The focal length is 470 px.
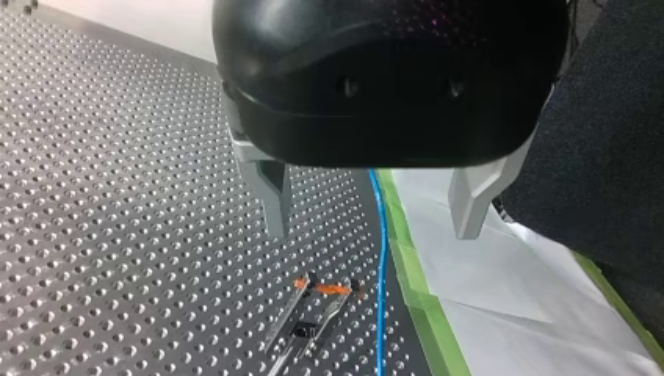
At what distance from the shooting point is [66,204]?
0.433m

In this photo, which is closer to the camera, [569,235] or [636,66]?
[636,66]

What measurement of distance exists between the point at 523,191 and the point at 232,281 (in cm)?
61.5

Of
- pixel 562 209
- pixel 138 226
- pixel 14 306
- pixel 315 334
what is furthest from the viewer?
pixel 562 209

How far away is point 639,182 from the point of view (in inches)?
30.74

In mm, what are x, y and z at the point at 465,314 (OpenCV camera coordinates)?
(152, 132, 564)

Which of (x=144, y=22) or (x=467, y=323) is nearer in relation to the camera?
(x=467, y=323)

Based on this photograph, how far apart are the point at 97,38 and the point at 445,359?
65.3 centimetres

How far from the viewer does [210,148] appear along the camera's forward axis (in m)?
0.606

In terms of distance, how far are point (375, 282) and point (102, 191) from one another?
29.7cm

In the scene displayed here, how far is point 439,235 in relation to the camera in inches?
27.28

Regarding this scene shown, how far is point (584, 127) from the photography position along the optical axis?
2.603 ft

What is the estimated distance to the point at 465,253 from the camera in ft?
2.279

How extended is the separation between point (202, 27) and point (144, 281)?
548mm

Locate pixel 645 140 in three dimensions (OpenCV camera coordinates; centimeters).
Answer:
(48.9, -9.9, 75.7)

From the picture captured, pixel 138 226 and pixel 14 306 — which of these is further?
pixel 138 226

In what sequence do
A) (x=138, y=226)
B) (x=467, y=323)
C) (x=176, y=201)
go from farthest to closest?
(x=467, y=323)
(x=176, y=201)
(x=138, y=226)

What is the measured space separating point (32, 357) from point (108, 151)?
0.849 feet

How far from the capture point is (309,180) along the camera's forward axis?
0.646 m

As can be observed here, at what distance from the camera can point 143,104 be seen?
619 millimetres

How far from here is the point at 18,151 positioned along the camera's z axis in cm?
45.8

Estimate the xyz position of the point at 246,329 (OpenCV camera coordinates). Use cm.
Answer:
(-7.8, 10.9, 40.9)

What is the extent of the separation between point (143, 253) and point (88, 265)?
47 mm
